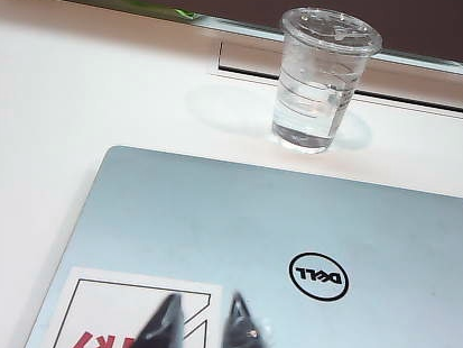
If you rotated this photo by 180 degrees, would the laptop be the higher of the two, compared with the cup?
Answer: yes
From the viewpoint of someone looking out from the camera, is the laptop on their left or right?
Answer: right
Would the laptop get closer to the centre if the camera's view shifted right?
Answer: yes
